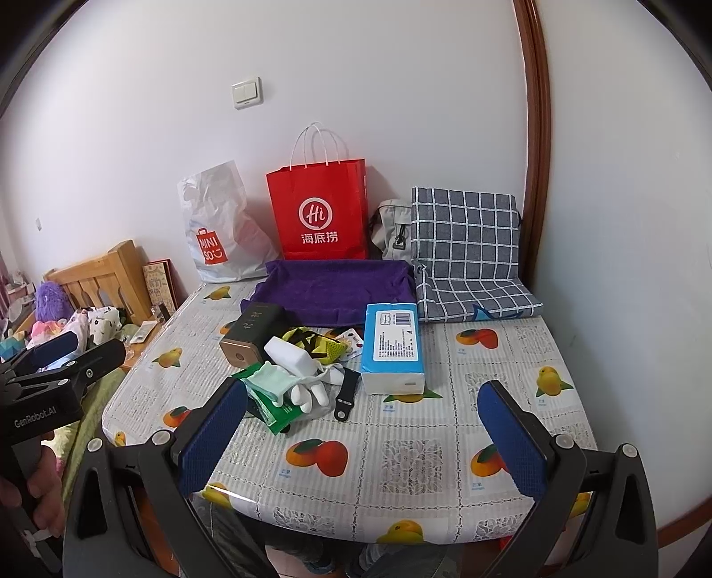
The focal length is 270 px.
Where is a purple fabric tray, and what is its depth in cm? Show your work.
Location: (325, 294)
Endpoints: (253, 294), (414, 292)
Apparent size = √((414 − 253)² + (294 − 292)²) = 161 px
Actual size ≈ 35.6 cm
Depth = focal length × actual size ÷ apparent size = 270 × 35.6 ÷ 161 = 59.7 cm
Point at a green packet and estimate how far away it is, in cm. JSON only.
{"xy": [278, 418], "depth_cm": 34.6}
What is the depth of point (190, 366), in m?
0.460
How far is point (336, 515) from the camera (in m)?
0.253
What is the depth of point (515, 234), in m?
0.576
